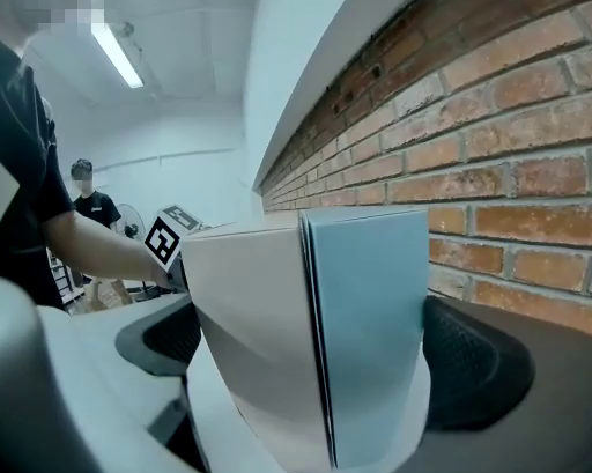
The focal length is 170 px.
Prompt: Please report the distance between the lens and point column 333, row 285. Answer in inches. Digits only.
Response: 3.0

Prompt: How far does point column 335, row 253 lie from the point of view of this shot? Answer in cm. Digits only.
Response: 7.5

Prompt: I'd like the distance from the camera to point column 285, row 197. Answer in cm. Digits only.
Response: 126.0

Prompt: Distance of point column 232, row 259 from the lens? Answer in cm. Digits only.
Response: 7.8

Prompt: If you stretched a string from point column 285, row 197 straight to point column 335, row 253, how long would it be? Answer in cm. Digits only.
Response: 122.6

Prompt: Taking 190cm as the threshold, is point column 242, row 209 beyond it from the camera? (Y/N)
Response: Y

